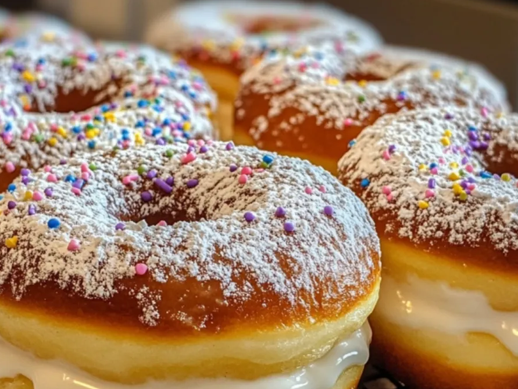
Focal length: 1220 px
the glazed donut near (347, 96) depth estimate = 40.3 centimetres
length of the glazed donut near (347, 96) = 8.7 centimetres
